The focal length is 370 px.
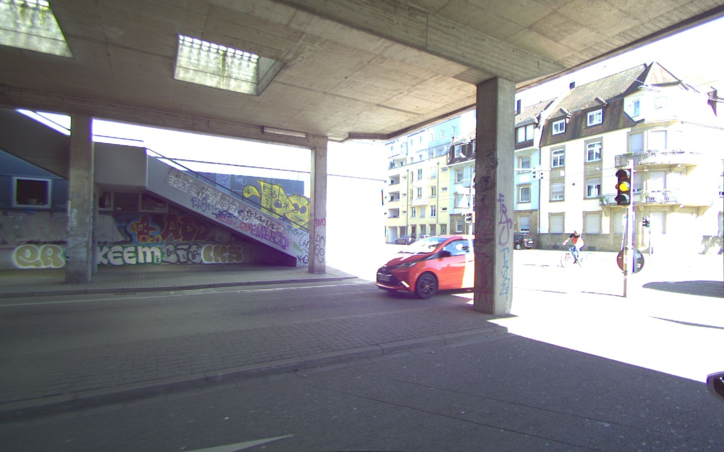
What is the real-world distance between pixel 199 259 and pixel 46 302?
288 inches

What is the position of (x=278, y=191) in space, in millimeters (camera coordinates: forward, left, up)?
(16535, 3842, 1581)

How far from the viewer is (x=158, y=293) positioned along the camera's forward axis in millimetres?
9095

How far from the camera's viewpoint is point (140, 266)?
1315cm

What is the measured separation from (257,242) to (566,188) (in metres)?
34.5

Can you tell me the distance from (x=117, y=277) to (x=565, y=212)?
39652 millimetres

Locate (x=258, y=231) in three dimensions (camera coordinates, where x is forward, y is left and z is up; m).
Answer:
(14.22, 4.08, -0.12)

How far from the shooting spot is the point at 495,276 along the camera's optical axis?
647cm

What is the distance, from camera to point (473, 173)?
268 inches

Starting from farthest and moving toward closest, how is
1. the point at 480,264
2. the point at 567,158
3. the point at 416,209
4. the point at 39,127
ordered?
the point at 416,209 → the point at 567,158 → the point at 39,127 → the point at 480,264

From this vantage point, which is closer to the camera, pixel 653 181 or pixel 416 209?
pixel 653 181

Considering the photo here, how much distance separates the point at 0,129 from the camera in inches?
382

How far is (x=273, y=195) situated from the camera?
16.4 m

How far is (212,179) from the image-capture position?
1513 cm

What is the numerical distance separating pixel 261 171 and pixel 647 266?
691 inches

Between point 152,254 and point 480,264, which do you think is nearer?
point 480,264

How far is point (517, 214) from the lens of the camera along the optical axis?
43.8 m

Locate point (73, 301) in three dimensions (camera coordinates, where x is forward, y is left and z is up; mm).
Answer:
(7633, 5983, -1447)

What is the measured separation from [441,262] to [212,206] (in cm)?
881

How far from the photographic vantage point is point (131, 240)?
45.1ft

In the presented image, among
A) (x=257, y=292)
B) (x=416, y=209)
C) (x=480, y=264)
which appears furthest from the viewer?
(x=416, y=209)

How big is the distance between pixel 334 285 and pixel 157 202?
8461 millimetres

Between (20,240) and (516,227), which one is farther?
(516,227)
